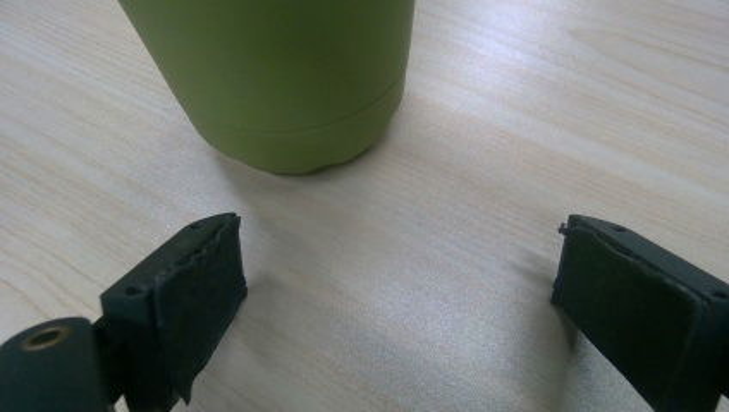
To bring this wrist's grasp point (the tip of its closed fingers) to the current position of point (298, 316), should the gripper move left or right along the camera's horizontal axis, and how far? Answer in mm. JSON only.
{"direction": "left", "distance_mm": 26}

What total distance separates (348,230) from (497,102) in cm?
7.3

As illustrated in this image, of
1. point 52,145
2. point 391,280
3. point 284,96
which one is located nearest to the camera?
point 284,96

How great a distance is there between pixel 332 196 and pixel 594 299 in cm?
7.3

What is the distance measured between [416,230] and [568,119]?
0.070 metres

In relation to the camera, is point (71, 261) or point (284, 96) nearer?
point (284, 96)

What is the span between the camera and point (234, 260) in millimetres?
82

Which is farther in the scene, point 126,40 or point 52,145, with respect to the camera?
point 126,40

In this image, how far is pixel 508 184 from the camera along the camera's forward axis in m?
0.118

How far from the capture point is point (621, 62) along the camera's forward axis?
0.143m

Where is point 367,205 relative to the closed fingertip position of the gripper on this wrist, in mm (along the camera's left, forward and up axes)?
(8, 2, 7)

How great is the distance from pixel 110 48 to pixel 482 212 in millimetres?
154

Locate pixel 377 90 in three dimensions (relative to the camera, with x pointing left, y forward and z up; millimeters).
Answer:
(-4, 97, 30)

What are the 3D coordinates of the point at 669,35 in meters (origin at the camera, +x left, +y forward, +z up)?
(-0.123, 0.150, 0.069)

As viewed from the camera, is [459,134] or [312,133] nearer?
[312,133]

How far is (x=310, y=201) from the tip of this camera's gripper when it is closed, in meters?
0.027

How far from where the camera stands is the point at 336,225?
0.365 ft

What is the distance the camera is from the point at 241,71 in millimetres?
76

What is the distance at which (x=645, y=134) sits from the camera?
0.127 metres

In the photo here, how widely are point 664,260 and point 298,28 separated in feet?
0.254

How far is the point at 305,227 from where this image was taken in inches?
4.37

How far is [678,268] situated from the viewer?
0.061m

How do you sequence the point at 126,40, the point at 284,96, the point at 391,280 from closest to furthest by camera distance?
the point at 284,96, the point at 391,280, the point at 126,40

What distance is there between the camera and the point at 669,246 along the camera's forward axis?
109 mm

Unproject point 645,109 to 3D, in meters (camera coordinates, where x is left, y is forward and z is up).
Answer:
(-0.100, 0.132, 0.034)

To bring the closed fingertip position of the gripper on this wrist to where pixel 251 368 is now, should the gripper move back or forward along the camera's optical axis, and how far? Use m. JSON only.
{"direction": "back", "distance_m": 0.019}

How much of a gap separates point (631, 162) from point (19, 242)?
7.51 inches
